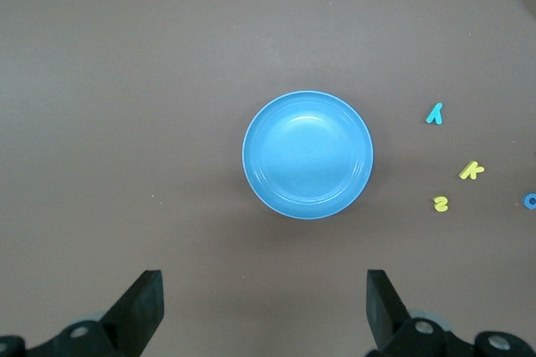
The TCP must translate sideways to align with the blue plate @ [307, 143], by 4.1 cm to the right.
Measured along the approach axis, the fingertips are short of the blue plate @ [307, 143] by 38.0 cm.
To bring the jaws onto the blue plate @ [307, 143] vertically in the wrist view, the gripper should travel 3.4 cm up.
